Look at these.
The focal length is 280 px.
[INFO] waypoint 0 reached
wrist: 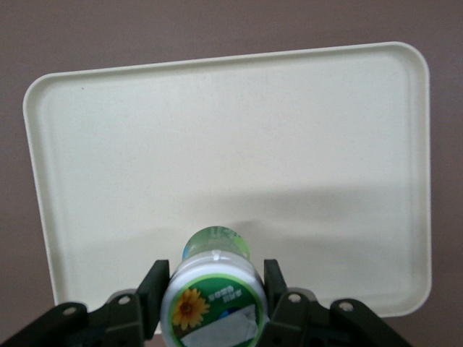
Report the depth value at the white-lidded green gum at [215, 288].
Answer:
0.133m
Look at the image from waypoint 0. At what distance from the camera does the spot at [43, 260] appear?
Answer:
0.294m
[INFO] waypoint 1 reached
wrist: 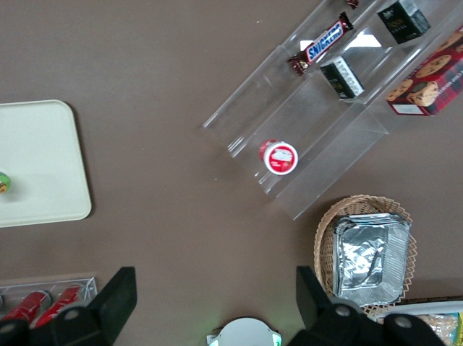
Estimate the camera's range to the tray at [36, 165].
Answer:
0.606m
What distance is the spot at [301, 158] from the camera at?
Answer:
0.606m
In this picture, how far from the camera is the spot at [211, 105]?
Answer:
0.605m
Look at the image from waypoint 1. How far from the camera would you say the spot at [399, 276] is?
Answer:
0.636m
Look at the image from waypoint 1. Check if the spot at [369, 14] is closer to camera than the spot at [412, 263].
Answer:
yes
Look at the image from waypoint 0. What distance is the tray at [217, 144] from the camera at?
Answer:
0.278m
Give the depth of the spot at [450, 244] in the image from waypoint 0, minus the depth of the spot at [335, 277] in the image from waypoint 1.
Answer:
-0.342m
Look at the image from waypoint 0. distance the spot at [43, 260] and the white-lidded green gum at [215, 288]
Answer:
0.255m
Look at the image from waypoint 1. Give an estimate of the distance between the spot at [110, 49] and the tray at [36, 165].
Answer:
0.302m
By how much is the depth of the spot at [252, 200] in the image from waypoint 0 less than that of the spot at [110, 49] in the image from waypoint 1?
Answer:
0.285m
